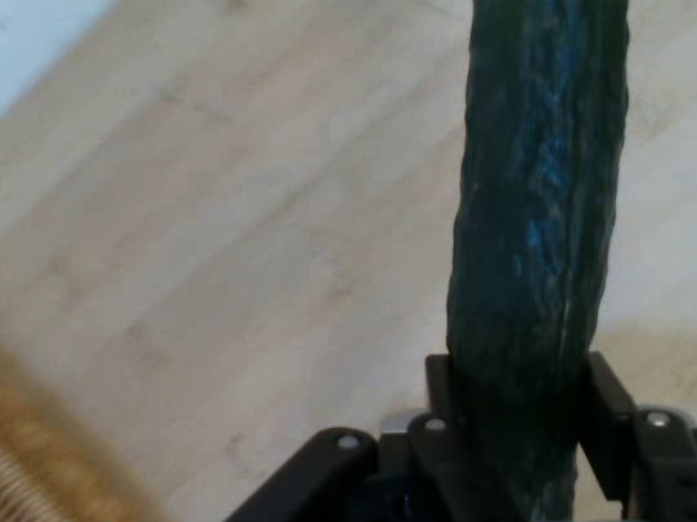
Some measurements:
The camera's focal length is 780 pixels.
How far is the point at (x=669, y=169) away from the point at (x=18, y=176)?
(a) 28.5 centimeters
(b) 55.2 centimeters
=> a
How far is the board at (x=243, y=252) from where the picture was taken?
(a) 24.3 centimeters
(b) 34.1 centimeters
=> b
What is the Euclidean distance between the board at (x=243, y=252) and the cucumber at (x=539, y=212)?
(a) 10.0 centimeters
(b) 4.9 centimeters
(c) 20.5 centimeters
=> c
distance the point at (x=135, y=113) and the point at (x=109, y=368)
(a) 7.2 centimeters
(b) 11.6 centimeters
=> b
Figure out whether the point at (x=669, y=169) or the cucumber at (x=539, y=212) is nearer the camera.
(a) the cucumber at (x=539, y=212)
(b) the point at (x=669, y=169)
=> a
